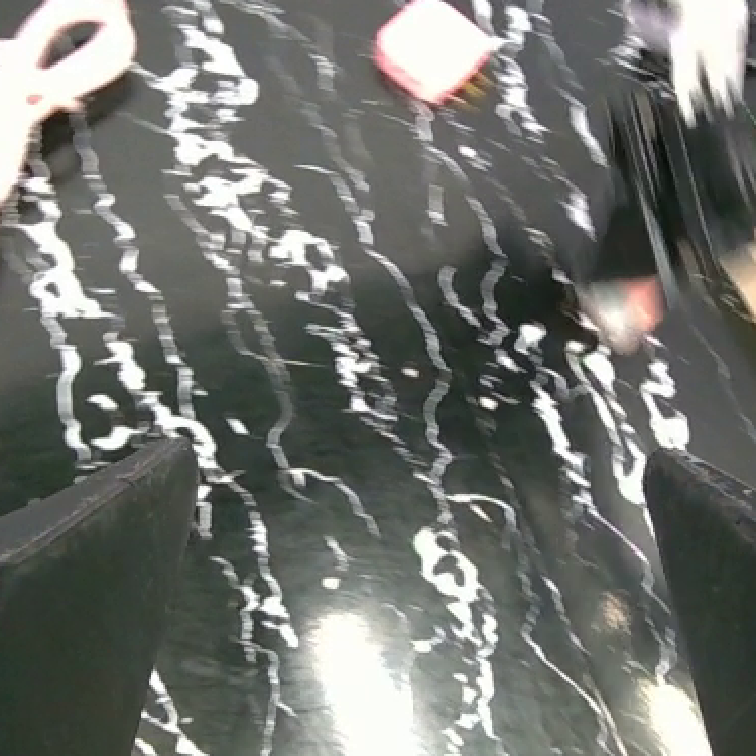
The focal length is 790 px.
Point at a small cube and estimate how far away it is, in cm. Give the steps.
Location: (432, 49)
Edges: (396, 14), (465, 83)
Apparent size = sqrt((465 - 396)**2 + (83 - 14)**2) = 98 px
Physical size ~ 6.3 cm
Distance from the camera = focal length * physical size / apparent size = 790 * 6.3 / 98 = 50.8 cm
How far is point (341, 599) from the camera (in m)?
0.40
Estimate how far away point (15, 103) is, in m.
0.41
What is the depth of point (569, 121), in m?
0.55
